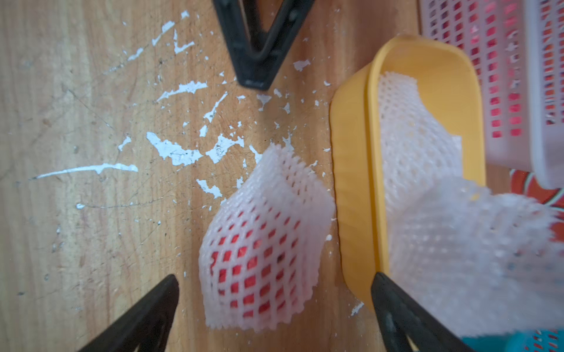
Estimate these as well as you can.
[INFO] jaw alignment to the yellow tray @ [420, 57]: 5.5 inches right, 3.7 inches up
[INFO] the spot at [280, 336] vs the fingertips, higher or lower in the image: lower
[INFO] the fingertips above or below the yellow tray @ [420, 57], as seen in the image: below
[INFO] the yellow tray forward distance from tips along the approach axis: 6.2 inches
